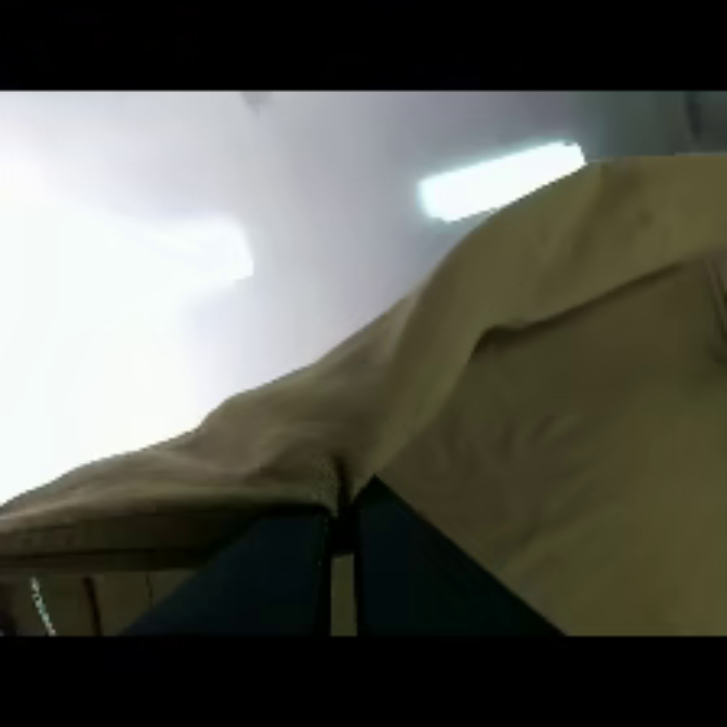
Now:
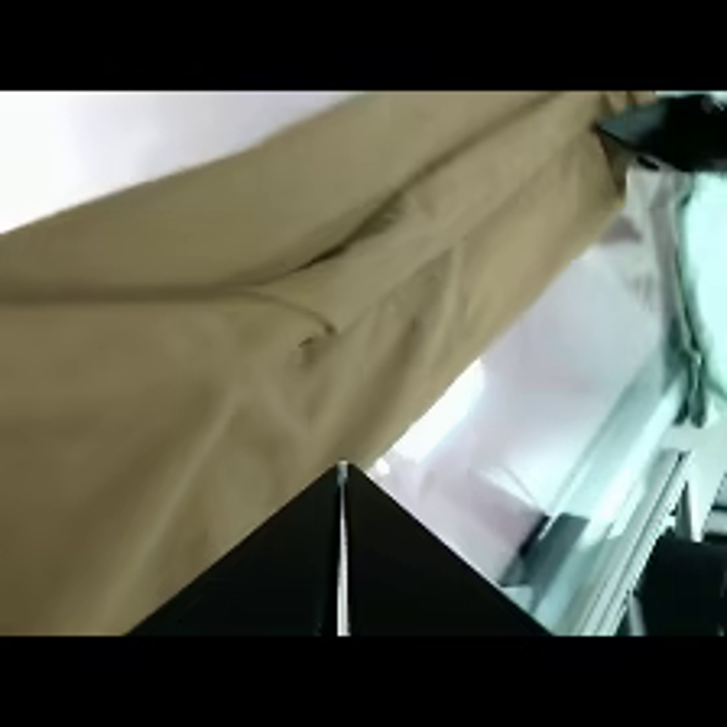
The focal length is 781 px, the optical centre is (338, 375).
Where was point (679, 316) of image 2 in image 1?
out of view
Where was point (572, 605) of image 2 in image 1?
out of view
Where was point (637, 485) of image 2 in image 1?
out of view
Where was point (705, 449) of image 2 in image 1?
out of view
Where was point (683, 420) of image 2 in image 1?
out of view
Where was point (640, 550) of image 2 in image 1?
out of view
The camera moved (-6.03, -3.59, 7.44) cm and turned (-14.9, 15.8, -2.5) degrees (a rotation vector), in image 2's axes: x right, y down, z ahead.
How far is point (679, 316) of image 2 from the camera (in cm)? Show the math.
Same point in image 1: out of view, so can't triangulate
Depth by eye ≈ 85.6 cm
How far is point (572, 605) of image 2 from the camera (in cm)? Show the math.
Same point in image 1: out of view, so can't triangulate
Depth by eye ≈ 66.5 cm
